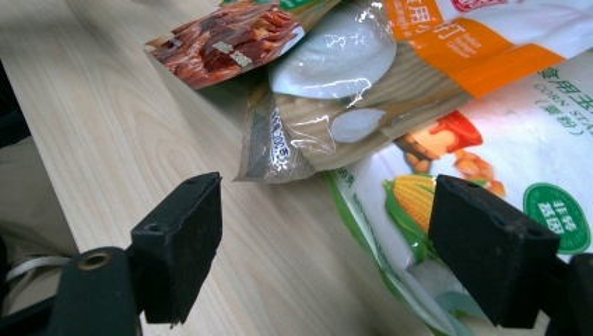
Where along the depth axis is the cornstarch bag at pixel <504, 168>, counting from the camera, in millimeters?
112 millimeters.
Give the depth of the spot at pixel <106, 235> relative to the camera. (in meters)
0.172 meters.
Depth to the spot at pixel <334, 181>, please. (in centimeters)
15.5 centimeters.
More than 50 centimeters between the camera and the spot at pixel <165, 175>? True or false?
False.
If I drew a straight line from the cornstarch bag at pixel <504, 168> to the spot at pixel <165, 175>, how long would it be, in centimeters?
17.8 centimeters.
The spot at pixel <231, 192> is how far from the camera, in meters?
0.179 meters.
